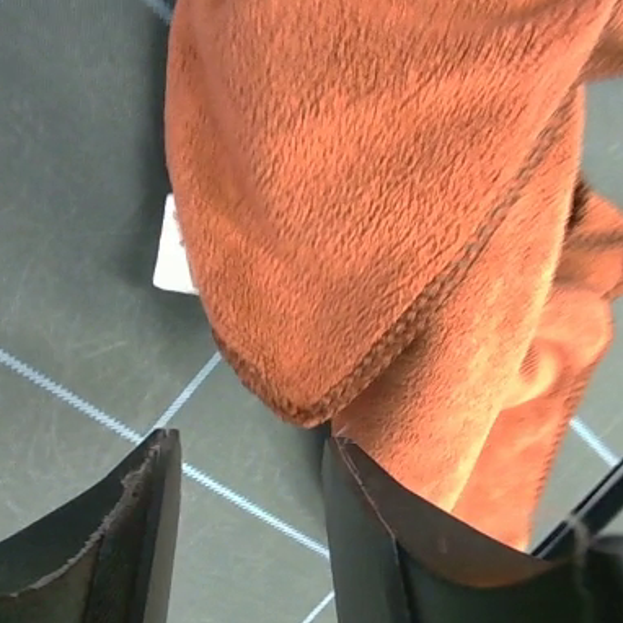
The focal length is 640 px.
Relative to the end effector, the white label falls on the left.
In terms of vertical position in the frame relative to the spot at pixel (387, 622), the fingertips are further up.
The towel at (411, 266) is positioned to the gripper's right.
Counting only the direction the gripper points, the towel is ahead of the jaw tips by 31 millimetres.
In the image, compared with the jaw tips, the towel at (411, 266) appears higher.
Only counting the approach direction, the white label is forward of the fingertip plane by 58 millimetres.
